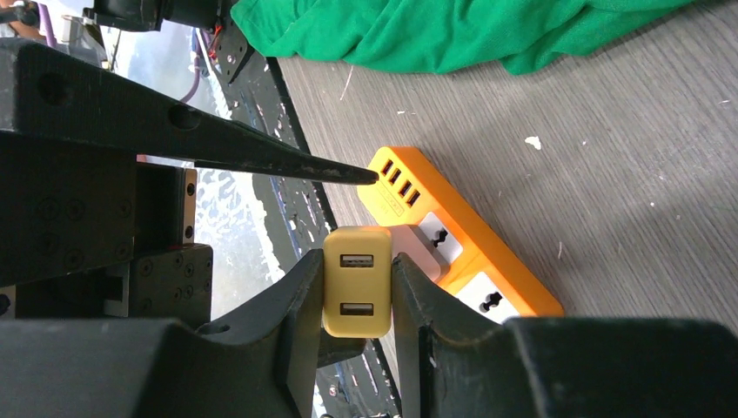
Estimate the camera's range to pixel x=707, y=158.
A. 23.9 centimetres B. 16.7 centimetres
B
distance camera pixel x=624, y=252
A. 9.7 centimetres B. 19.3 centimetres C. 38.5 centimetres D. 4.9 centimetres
B
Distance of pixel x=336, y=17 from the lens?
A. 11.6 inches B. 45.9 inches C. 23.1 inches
A
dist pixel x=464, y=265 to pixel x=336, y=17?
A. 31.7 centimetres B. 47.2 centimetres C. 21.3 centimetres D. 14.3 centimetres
C
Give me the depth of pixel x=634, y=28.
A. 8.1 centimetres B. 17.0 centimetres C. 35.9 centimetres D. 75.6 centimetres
B
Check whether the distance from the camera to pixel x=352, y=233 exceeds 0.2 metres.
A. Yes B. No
B
